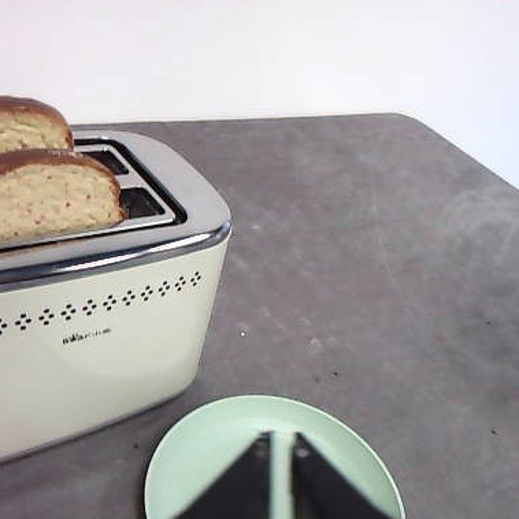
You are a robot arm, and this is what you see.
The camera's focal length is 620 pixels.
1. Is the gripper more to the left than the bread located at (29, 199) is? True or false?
false
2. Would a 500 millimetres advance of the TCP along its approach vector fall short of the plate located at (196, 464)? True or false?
false
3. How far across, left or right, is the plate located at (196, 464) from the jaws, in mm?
left 68 millimetres
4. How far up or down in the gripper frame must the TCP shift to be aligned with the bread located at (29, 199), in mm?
up 16 millimetres
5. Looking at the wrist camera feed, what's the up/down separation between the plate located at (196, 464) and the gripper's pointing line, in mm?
down 204 millimetres
